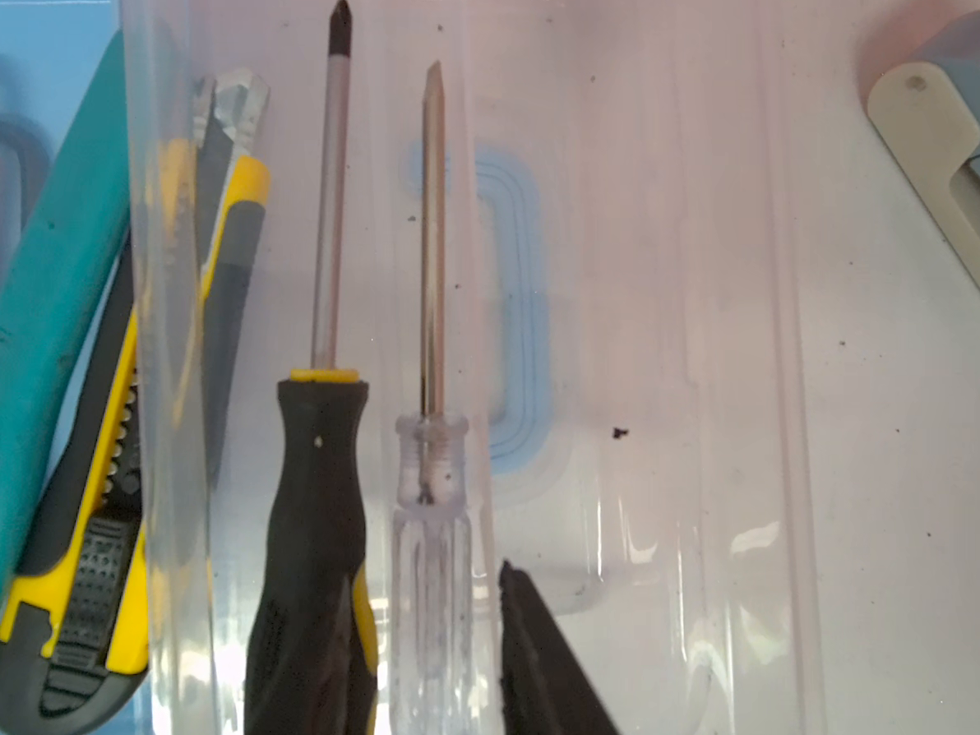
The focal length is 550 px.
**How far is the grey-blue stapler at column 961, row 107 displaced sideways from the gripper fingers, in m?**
0.213m right, more or less.

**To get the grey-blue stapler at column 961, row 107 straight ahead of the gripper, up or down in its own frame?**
It's up.

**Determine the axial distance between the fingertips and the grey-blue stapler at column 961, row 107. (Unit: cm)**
About 15.6cm, forward only.

